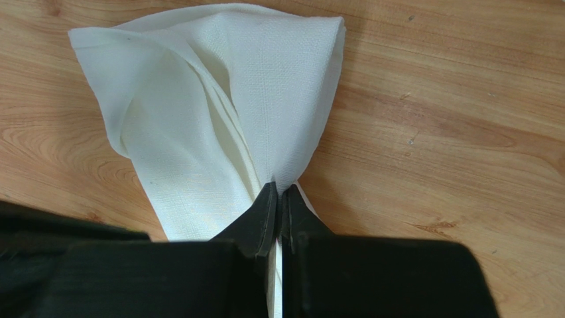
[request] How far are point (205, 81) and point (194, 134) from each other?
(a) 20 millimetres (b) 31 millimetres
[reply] b
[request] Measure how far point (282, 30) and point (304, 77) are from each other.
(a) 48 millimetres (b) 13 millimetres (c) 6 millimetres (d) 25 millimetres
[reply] d
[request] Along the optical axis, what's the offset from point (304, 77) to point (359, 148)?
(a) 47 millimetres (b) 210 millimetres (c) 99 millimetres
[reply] a
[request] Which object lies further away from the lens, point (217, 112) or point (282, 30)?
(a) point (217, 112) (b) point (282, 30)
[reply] a
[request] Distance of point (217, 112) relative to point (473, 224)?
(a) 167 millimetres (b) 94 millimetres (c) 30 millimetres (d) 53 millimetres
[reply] a
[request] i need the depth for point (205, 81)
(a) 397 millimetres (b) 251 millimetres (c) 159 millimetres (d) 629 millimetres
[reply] c
